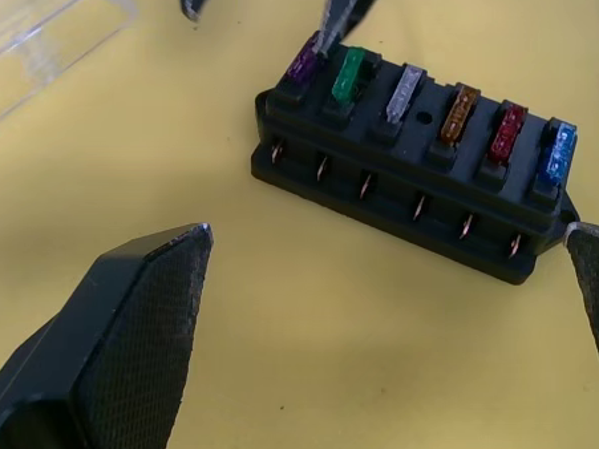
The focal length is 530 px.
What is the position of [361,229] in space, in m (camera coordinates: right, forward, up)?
(0.020, 0.164, -0.001)

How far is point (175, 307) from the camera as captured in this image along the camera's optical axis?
8.5cm

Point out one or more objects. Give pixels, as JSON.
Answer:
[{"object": "clear cover", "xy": [8, 37]}]

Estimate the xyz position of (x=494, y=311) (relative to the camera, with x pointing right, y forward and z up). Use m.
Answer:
(0.058, 0.152, -0.026)

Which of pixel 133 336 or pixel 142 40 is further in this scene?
pixel 142 40

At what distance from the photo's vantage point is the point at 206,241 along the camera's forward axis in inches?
4.03

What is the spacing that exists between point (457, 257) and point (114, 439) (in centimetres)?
11.6

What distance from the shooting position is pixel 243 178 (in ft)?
0.562

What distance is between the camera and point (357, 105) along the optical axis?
154mm

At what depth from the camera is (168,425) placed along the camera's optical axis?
0.266 ft

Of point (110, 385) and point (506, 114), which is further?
point (506, 114)

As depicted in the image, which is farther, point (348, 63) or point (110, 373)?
point (348, 63)

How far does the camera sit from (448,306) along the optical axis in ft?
0.500

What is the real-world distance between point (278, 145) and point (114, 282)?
96 millimetres

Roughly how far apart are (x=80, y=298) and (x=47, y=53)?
147 millimetres

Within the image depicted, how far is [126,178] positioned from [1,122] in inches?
1.81

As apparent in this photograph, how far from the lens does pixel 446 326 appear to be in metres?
0.149

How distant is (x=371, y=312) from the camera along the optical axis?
150 millimetres
